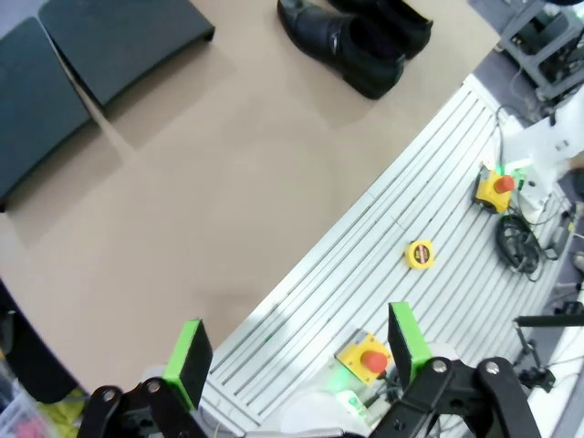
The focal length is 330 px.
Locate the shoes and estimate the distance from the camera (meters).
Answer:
[351, 46], 0.476 meters

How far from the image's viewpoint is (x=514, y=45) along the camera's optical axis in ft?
5.989

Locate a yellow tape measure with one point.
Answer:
(420, 255)

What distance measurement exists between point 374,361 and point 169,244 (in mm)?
380

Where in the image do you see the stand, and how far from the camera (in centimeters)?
(101,55), 39.0 centimeters

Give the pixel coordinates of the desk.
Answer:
(211,210)

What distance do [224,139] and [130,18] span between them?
25.6 centimetres

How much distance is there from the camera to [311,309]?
0.611 meters

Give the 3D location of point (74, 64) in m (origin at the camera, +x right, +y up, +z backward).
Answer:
(-0.323, 0.237, -0.375)

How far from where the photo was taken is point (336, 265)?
633 millimetres

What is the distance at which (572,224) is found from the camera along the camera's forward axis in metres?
0.753

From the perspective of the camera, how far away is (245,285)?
45.8 cm

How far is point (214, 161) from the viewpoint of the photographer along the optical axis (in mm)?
478

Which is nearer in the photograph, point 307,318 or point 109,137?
point 109,137

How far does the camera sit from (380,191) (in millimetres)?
676

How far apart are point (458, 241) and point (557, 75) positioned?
235.6cm

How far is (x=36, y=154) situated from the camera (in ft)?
1.179

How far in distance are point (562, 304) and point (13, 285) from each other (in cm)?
127.8

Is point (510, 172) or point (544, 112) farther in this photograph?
point (544, 112)

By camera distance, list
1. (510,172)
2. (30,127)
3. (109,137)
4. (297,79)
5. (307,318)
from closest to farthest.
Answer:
(30,127)
(109,137)
(297,79)
(307,318)
(510,172)

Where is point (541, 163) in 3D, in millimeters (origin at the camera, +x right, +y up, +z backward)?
(611, 149, -644)
